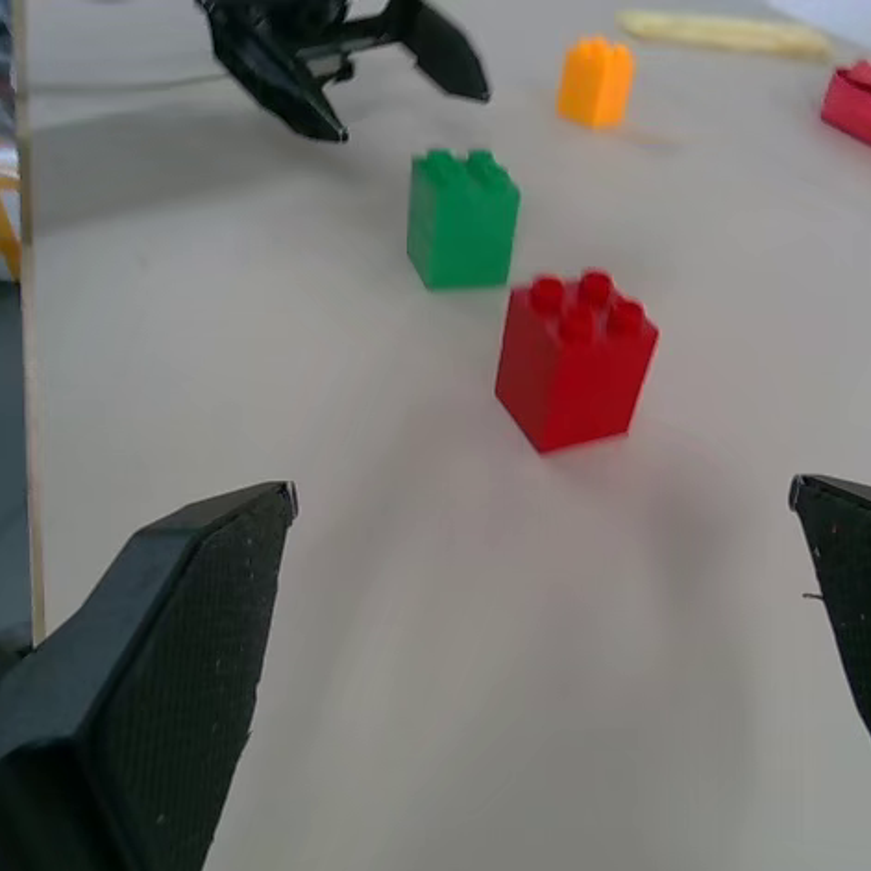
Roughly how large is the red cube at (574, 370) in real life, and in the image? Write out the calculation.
Physical size ≈ 4.9 cm
Endpoints: (563, 446), (590, 272)
Size in pixels = sqrt((590 - 563)^2 + (446 - 272)^2) = 176 px
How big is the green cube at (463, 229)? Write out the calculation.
Physical size ≈ 4.4 cm
Endpoints: (463, 159), (463, 287)
Size in pixels = 287 - 159 = 128 px
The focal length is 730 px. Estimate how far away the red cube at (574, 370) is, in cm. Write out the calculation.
Distance = focal length * physical size / size in pixels = 730 * 4.9 / 176 = 20.3 cm
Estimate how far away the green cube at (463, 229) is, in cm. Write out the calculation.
Distance = focal length * physical size / size in pixels = 730 * 4.4 / 128 = 25.1 cm
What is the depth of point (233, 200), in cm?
29.1
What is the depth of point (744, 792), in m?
0.139
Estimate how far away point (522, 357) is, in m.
0.203
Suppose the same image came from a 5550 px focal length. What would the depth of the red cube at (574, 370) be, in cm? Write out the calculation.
Distance = focal length * physical size / size in pixels = 5550 * 4.9 / 176 = 154.5 cm
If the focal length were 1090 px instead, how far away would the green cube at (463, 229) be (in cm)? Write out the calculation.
Distance = focal length * physical size / size in pixels = 1090 * 4.4 / 128 = 37.5 cm
